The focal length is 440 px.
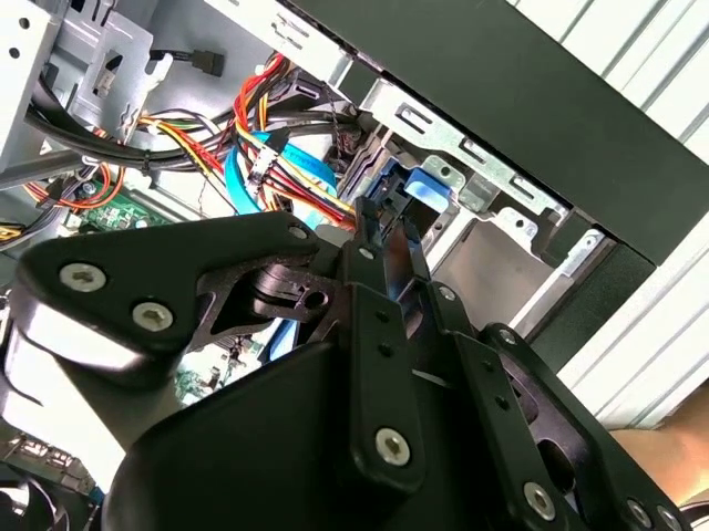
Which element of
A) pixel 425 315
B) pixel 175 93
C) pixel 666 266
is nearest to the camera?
pixel 425 315

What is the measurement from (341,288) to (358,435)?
4.6 cm

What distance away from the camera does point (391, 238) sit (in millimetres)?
160

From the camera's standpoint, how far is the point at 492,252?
258 millimetres

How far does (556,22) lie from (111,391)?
1.081 feet

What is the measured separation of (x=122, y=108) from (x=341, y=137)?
12.5cm

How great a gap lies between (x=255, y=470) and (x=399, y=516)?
0.072 ft

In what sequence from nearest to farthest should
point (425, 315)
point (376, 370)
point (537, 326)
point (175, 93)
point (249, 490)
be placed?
point (249, 490) → point (376, 370) → point (425, 315) → point (537, 326) → point (175, 93)

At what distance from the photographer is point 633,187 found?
0.147 m

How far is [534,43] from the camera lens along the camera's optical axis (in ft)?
0.429

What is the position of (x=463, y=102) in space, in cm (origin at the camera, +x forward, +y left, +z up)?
(13.7, -3.5, 5.1)

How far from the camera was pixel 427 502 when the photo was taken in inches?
2.64

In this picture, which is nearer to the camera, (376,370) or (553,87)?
(376,370)

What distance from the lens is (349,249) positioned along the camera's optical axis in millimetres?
119

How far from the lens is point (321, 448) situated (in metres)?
0.067

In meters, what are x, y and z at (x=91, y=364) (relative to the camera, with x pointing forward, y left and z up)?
(0.066, 0.040, -0.015)

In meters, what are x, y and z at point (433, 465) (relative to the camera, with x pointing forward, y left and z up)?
(0.074, -0.014, -0.034)

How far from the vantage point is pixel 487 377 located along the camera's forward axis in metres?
0.092

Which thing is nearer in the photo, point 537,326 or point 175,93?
point 537,326

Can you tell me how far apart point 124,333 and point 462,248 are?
0.269m

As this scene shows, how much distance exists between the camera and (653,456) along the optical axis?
1.233 feet

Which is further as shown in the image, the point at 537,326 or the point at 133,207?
the point at 133,207

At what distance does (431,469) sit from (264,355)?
0.137 m
